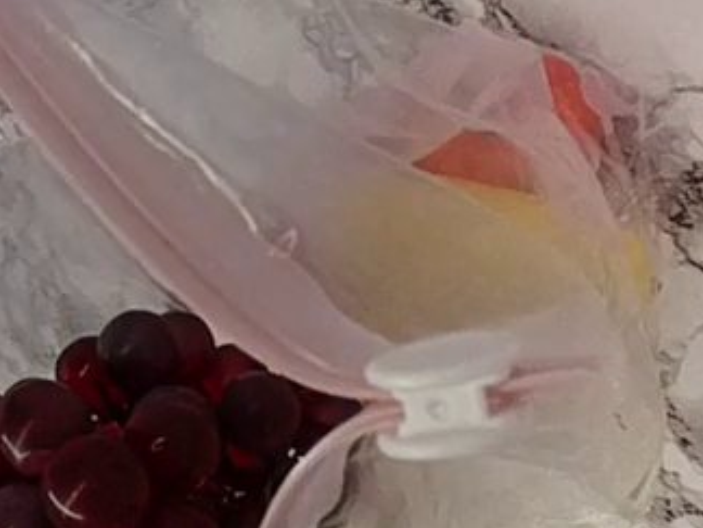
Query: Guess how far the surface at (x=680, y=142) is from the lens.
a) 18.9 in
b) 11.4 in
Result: b
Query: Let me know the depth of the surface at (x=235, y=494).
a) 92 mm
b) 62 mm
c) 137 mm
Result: c
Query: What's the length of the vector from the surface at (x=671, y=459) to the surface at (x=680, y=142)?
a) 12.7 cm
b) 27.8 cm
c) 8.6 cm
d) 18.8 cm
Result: a
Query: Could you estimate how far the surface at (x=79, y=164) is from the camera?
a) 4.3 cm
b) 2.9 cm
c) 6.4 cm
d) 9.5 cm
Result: d
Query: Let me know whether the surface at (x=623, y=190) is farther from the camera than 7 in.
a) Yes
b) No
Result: a
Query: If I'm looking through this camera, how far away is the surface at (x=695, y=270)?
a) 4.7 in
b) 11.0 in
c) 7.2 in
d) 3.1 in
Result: b
